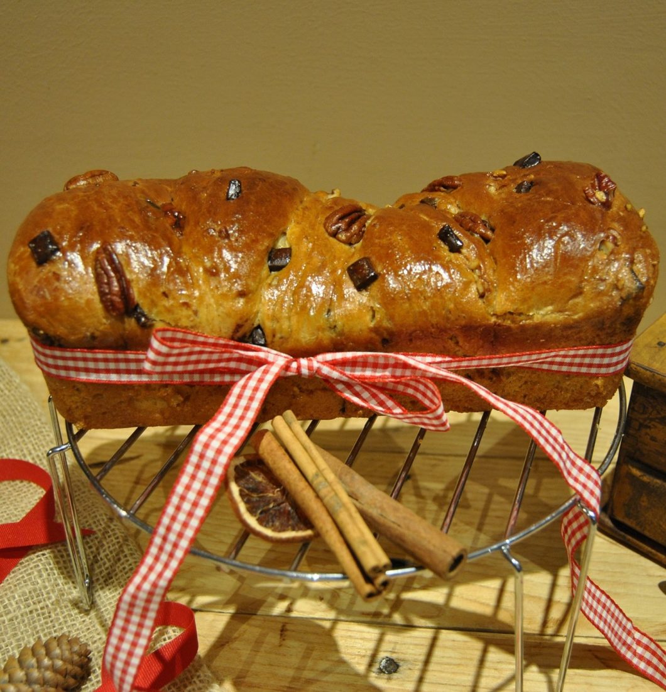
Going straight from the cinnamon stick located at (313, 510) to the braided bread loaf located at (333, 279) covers 102 millimetres.
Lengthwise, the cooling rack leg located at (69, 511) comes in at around 99 millimetres.
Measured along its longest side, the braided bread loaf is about 279 millimetres.
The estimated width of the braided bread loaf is 96 millimetres.
